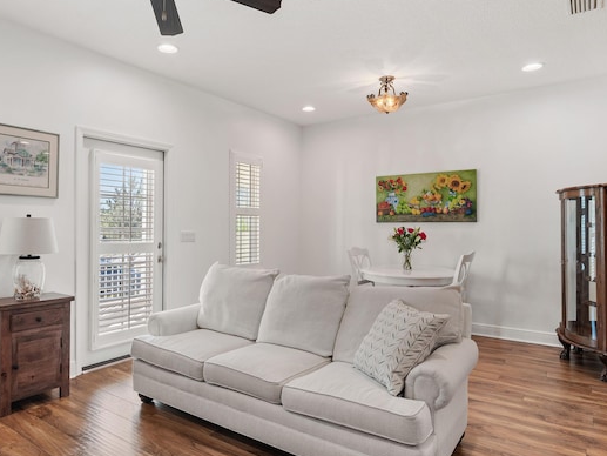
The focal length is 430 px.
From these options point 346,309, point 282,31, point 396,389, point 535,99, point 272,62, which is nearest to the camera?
point 396,389

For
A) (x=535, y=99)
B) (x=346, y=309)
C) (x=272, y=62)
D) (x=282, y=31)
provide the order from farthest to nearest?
(x=535, y=99) → (x=272, y=62) → (x=282, y=31) → (x=346, y=309)

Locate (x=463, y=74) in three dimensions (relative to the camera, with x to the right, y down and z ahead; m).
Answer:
(1.60, -1.55, 4.34)

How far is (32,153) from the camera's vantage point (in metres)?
3.28

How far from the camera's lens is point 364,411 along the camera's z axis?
2.00m

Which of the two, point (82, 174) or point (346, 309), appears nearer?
point (346, 309)

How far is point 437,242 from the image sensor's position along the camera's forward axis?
212 inches

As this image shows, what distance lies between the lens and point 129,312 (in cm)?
408

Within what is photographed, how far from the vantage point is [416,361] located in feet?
7.08

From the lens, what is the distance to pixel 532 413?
3001mm

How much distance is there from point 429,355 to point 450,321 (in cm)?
32

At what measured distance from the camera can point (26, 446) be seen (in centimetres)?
244

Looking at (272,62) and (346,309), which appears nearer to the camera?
(346,309)

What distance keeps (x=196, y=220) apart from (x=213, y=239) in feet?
1.10

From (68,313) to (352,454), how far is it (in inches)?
92.1

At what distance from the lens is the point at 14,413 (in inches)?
112

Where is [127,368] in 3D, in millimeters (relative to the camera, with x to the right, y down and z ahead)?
(-1590, 1261, 3805)

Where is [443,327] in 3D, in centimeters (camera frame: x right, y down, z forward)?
(74, 53, 234)

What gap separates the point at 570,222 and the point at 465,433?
2.44m

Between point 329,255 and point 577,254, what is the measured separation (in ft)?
10.2

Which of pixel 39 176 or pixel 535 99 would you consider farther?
pixel 535 99

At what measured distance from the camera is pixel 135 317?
13.6 ft

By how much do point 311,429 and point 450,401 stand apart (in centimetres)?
69
